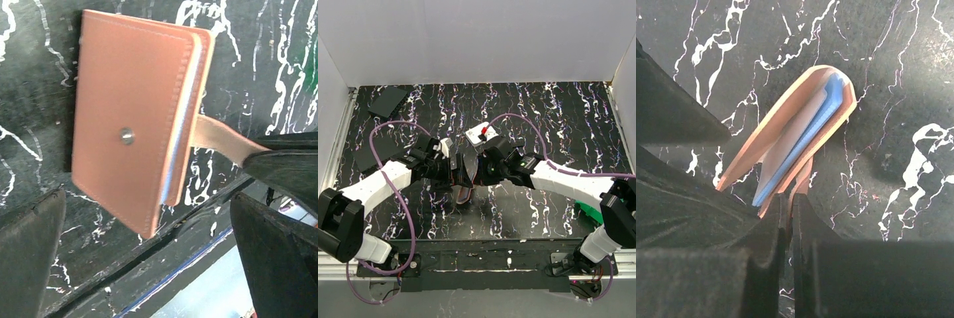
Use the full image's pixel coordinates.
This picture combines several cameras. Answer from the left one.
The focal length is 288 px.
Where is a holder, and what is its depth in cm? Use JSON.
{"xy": [137, 126], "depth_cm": 14.5}
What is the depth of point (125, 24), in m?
0.136
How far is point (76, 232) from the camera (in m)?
0.231
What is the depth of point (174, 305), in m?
0.424
